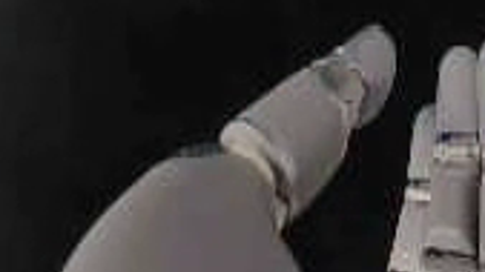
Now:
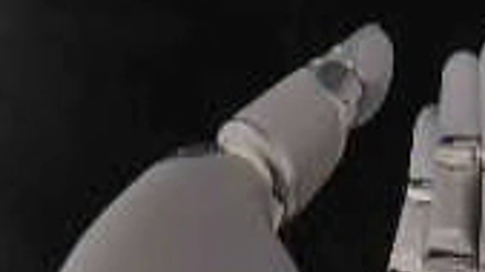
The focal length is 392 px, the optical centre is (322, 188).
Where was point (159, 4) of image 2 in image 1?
out of view
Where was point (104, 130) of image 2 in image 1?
[103, 98]
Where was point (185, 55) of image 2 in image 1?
[184, 24]
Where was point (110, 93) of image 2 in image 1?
[109, 61]
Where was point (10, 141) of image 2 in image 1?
[8, 111]
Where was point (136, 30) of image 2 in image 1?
out of view
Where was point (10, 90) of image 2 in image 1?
[8, 61]
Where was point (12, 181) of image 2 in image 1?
[11, 151]
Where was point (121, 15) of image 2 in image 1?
out of view
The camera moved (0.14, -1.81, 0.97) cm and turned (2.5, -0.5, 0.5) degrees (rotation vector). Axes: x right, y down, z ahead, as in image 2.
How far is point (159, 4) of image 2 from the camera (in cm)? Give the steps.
In image 1: out of view, so can't triangulate
Estimated depth ≈ 83.9 cm
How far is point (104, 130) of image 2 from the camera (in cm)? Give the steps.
In image 1: (103, 98)
Lens distortion: too large to triangulate
Estimated depth ≈ 76.8 cm
